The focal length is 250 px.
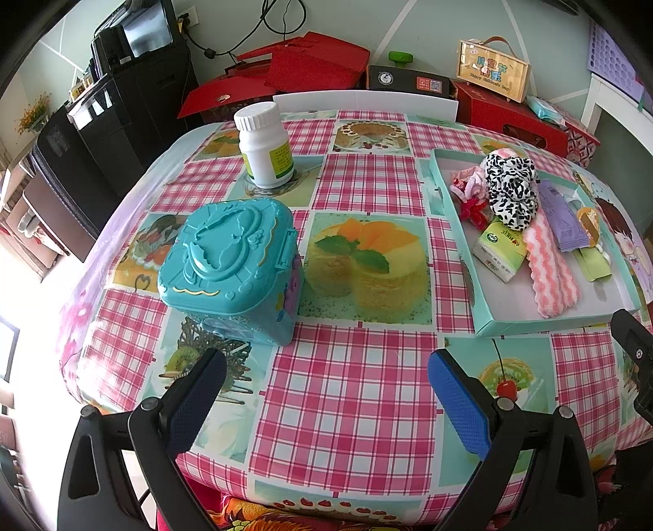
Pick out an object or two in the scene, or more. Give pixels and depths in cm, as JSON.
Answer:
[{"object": "teal box", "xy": [229, 266], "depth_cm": 12.1}]

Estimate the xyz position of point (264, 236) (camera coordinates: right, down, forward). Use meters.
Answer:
(-0.033, -0.024, 0.132)

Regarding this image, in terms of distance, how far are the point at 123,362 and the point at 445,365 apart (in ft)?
0.901

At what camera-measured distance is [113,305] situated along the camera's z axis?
0.217 metres

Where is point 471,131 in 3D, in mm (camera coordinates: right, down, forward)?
(268, -275, 344)

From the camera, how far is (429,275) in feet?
0.668

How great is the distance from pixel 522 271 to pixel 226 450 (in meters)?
0.298

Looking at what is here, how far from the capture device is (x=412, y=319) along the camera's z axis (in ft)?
0.613

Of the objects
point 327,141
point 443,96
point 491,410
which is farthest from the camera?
point 443,96

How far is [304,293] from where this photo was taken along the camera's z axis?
8.24 inches

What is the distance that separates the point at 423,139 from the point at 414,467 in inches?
16.35

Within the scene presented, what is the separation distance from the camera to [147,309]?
0.694 feet

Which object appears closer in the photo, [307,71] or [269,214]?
[269,214]

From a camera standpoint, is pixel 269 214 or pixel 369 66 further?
pixel 369 66

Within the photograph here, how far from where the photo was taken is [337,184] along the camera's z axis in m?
0.282

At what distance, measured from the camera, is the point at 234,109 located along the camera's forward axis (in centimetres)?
57.0

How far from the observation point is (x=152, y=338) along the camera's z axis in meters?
0.196

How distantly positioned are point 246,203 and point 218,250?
0.041m
